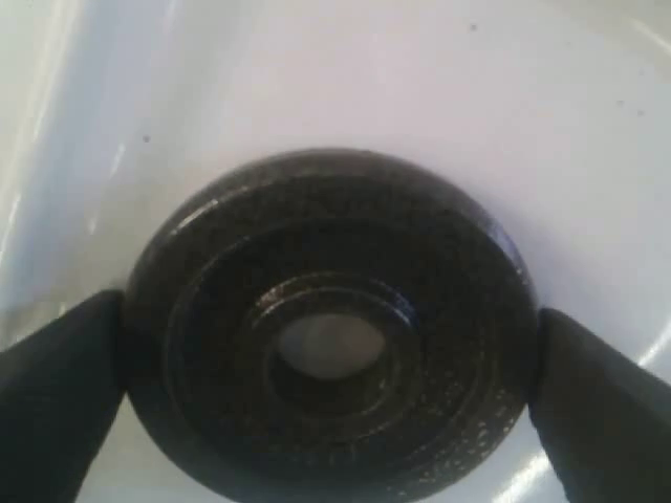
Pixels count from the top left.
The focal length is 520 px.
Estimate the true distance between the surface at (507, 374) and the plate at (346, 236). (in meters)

Around 0.041m.

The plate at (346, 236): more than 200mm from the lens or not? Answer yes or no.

No.

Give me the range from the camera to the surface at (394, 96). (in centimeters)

Around 10.3cm.

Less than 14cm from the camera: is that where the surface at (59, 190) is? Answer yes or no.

Yes.

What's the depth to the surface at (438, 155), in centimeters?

Around 10.7cm.

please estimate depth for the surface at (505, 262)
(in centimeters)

Around 9.4cm.

